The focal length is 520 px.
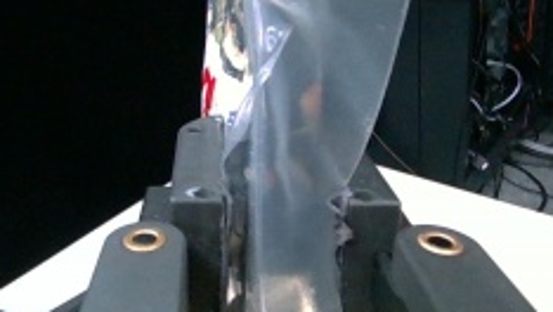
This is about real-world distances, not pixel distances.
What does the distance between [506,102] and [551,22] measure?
0.305 meters

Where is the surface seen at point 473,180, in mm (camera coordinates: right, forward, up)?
(551, 1549, -67)

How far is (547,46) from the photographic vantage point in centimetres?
165.9

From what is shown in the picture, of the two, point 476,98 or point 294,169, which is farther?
point 476,98

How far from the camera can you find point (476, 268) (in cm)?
7.2

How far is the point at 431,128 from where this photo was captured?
1421 millimetres

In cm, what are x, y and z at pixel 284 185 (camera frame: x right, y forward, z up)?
(0.1, 8.2, -0.5)

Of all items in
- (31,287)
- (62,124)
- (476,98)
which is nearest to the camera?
(31,287)

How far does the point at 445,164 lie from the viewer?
145.6cm

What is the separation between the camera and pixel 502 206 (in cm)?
49.2

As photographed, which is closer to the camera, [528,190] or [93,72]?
[93,72]

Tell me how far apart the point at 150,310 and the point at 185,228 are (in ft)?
0.072

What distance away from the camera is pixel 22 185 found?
94.2cm

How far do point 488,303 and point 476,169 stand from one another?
5.172ft

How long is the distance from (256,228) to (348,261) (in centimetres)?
1.5

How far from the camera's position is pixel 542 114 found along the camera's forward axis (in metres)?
1.753

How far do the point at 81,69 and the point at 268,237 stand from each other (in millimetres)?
990

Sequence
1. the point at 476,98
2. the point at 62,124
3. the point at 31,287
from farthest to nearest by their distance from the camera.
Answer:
the point at 476,98 → the point at 62,124 → the point at 31,287

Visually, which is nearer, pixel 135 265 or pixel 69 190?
pixel 135 265

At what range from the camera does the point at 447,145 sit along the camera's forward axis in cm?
142.9

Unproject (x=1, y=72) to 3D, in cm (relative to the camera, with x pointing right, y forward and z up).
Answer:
(-49.7, 86.3, 15.0)

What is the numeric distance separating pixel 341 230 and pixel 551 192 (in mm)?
1725

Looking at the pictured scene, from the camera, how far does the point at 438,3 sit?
1.249m
